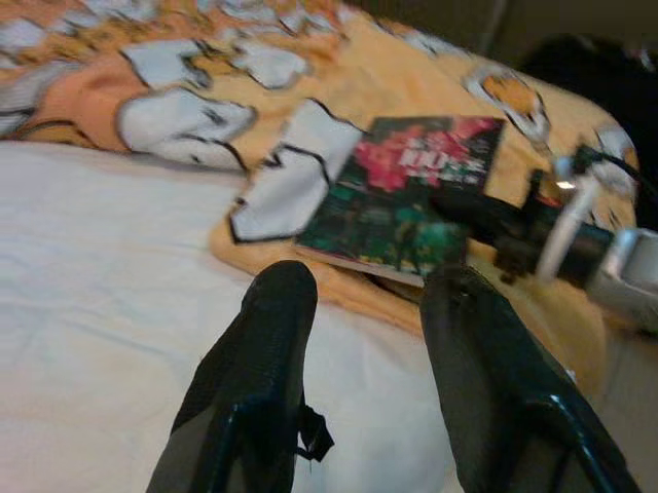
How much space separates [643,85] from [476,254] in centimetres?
82.0

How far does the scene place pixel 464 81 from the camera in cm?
67.2

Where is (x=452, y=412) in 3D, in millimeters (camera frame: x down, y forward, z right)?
(32, 82, 23)

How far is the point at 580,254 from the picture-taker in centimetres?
28.5

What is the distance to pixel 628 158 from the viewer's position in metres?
0.641

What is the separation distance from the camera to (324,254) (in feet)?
1.145

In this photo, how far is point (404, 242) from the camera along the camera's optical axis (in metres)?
0.339

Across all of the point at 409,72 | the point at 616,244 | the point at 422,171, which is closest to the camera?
the point at 616,244

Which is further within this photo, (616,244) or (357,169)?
(357,169)

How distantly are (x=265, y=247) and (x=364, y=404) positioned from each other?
0.145 m

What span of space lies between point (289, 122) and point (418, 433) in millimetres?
301

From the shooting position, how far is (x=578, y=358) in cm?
37.1

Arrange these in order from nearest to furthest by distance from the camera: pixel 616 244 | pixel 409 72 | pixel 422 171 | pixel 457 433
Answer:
1. pixel 457 433
2. pixel 616 244
3. pixel 422 171
4. pixel 409 72

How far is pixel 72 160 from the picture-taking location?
1.374 feet

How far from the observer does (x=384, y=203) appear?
370mm

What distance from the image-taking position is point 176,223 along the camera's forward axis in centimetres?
37.8

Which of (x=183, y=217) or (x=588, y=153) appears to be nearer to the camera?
(x=588, y=153)

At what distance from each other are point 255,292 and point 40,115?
1.479ft

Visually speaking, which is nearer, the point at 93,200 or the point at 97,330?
the point at 97,330

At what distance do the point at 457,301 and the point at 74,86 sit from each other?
47.6 cm

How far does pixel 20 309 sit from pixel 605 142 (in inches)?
29.37

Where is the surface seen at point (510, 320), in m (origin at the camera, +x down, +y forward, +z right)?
(0.013, 0.074, 0.032)

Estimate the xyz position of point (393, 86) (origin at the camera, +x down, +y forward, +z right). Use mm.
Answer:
(-198, 508, 74)
